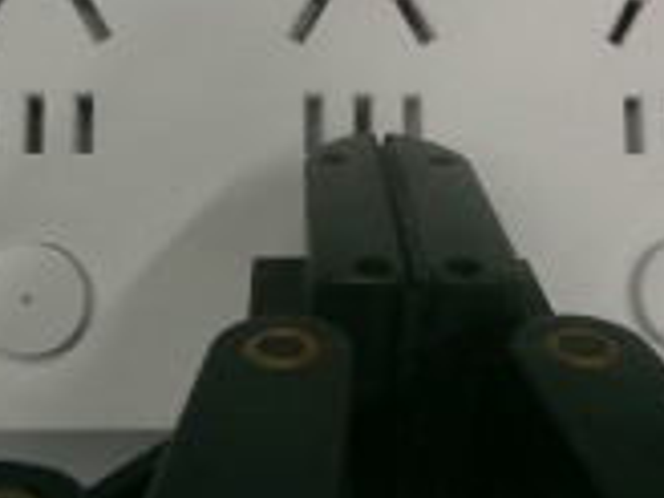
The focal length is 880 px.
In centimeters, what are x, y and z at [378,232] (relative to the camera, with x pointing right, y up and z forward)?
(0.4, 0.2, 8.5)

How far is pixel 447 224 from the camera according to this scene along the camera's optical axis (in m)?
0.09

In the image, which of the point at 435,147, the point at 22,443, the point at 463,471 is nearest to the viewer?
the point at 463,471

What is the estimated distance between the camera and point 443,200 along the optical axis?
0.09 metres

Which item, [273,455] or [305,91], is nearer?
[273,455]

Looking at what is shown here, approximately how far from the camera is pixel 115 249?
0.11m

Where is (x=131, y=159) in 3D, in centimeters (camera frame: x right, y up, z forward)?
(-2.6, 1.2, 11.3)

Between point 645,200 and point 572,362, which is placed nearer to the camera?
point 572,362

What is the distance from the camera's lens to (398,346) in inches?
3.17

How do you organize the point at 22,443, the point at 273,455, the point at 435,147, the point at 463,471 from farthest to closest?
1. the point at 22,443
2. the point at 435,147
3. the point at 463,471
4. the point at 273,455

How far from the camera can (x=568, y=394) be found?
7.1 centimetres

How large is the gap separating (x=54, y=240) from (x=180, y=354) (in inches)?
0.85

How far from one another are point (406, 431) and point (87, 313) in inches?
1.91

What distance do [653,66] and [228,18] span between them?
0.187ft

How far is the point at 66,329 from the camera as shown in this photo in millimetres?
110

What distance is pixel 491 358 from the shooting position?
0.266 ft

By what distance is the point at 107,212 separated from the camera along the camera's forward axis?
0.11m

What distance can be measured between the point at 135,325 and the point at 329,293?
1.63 inches

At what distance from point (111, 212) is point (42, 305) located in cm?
1.5

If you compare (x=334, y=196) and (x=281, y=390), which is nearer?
(x=281, y=390)

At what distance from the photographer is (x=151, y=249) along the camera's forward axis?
113mm

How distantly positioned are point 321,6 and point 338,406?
6.8 cm

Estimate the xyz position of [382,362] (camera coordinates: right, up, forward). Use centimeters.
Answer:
(0.5, -1.0, 8.1)
